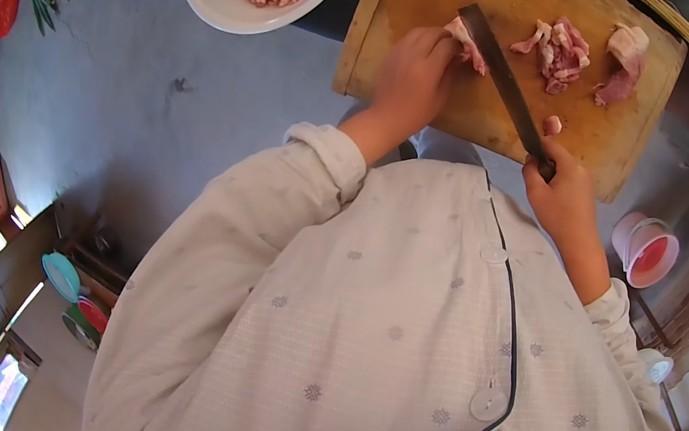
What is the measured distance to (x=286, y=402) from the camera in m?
0.127

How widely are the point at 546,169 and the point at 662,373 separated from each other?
1.850m

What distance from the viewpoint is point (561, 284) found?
0.198 m

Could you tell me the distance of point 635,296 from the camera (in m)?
1.321

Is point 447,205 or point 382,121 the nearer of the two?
point 447,205

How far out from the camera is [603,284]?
26.9 centimetres

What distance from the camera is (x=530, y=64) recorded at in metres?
0.355

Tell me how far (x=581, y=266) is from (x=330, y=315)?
26.5cm

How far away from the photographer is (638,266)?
121.6 cm

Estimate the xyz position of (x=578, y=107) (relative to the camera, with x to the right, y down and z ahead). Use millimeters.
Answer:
(321, -151, 373)

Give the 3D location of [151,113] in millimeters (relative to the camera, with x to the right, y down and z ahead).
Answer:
(-965, -473, 1417)

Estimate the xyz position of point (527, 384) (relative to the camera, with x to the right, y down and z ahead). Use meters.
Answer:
(0.087, 0.086, 0.136)

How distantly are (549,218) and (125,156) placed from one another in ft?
6.032

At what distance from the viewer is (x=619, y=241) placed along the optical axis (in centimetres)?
134.7

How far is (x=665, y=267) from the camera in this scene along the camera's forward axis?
1.117 metres

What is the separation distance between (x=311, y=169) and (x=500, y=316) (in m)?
0.218

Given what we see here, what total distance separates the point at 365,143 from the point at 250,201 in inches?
5.49

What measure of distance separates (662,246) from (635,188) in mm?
374

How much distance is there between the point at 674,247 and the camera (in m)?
1.072
